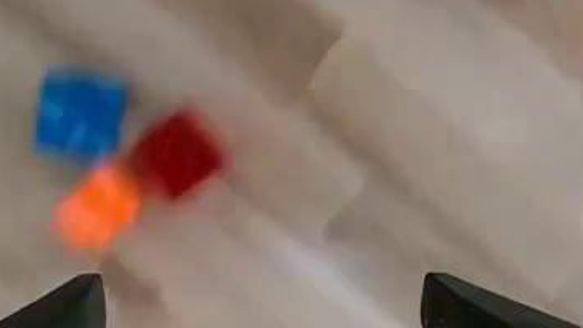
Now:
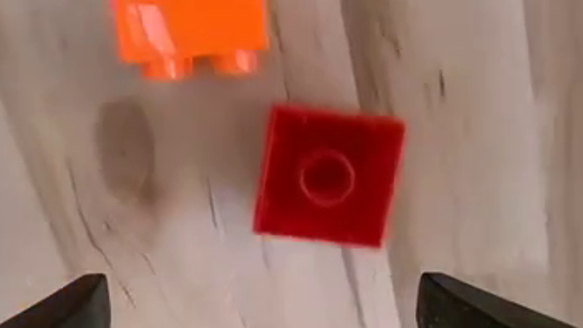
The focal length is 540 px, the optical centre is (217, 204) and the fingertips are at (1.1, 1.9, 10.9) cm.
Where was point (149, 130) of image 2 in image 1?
[125, 269]
